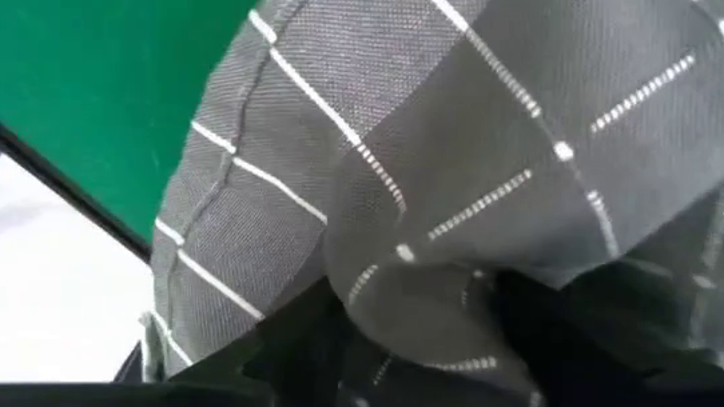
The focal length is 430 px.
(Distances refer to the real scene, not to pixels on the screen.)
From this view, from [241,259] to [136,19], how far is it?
0.303ft

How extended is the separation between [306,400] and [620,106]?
0.078 m

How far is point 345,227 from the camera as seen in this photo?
99 mm

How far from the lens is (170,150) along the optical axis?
19.1cm

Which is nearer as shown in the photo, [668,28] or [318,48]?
[668,28]

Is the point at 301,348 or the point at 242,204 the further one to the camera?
the point at 242,204

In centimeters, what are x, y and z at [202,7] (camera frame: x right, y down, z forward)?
(-5.0, -6.1, 13.9)

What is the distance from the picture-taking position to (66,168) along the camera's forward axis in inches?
8.46

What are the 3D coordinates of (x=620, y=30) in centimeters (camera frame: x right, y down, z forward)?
(4.5, -3.0, 7.2)

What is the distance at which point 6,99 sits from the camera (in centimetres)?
18.7

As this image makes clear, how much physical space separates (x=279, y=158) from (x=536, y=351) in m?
0.072

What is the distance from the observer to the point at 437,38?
0.088 metres

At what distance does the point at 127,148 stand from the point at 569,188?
18.4 cm

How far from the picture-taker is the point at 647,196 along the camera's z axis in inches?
3.07

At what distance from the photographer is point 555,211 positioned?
0.080 metres

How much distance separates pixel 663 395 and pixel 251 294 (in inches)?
3.65

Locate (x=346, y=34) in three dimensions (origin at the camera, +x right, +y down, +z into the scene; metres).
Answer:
(-0.003, -0.035, 0.092)

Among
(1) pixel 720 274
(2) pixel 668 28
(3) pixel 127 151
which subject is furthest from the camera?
(3) pixel 127 151

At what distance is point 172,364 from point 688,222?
0.483 feet

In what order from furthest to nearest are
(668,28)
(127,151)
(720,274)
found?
(127,151) → (720,274) → (668,28)

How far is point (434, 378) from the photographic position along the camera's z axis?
9.4 cm

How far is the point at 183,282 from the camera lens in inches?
4.84

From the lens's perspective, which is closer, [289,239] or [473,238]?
[473,238]
